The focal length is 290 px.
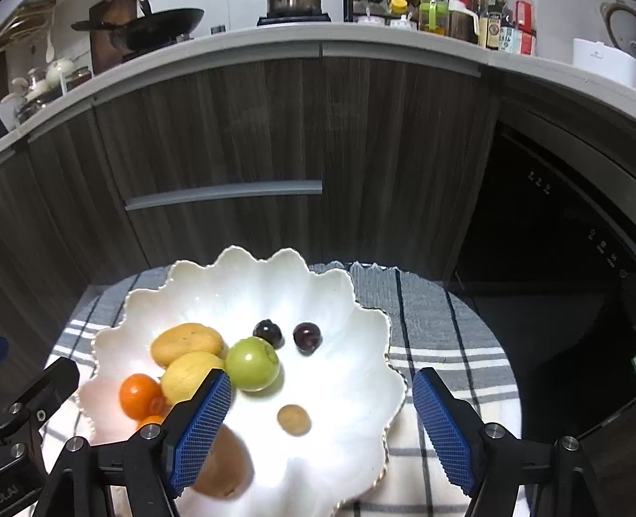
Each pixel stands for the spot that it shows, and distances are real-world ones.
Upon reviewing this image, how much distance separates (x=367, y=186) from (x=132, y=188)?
0.65 meters

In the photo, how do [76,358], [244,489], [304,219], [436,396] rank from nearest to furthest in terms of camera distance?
[436,396] < [244,489] < [76,358] < [304,219]

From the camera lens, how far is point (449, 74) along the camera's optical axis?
0.50 meters

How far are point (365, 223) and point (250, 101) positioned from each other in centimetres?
43.0

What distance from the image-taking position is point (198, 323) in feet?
0.95

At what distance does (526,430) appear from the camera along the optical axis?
394 millimetres

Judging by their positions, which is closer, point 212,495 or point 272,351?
point 212,495

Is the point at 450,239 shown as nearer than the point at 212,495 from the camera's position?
No

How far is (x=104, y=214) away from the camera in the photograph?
28.72 inches

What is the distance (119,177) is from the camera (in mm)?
661

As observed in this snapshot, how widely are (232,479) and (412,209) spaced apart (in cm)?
72.4

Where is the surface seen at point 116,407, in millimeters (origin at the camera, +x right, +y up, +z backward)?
(-190, -131, -195)

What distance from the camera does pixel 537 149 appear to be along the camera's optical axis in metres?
0.40

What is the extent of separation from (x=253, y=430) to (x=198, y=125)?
0.64 m

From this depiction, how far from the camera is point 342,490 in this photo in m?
0.14

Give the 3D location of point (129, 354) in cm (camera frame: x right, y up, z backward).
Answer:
(-19.3, -9.2, -24.0)

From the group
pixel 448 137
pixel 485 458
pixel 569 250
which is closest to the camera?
pixel 485 458

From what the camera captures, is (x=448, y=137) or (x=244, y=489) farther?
(x=448, y=137)

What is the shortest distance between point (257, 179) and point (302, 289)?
487 millimetres

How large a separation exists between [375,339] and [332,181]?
53.6 centimetres

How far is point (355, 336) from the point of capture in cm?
24.8

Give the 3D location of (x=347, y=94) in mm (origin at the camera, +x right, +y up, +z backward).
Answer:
(63, 358, -558)

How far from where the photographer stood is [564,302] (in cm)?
35.0
